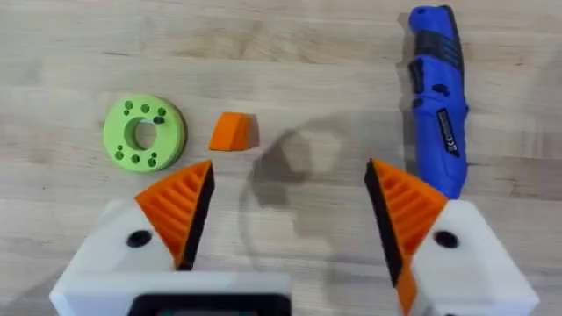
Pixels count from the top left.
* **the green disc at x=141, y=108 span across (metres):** 0.092
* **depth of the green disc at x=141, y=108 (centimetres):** 35.9
